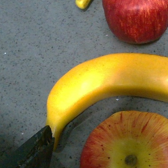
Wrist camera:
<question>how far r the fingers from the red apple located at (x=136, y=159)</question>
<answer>0.7 inches</answer>
